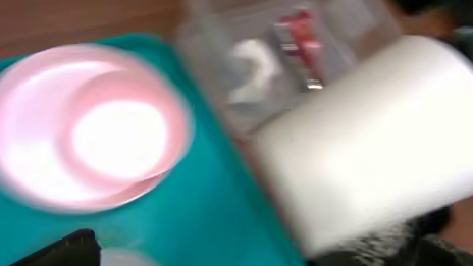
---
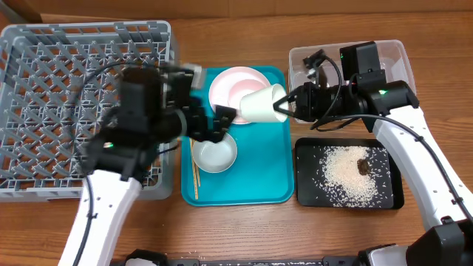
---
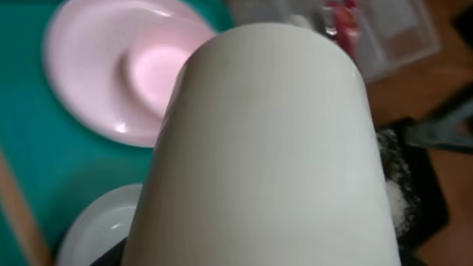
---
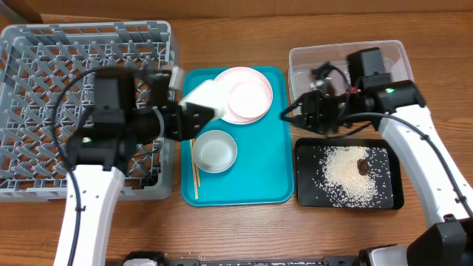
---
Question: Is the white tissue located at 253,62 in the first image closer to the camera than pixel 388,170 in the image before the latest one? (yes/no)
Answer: Yes

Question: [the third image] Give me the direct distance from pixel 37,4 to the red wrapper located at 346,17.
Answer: 44 centimetres

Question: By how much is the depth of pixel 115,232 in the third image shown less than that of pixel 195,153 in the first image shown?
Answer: 10 centimetres

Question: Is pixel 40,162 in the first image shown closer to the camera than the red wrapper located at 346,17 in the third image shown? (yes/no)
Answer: Yes

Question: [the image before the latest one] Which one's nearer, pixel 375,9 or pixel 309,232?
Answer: Pixel 309,232

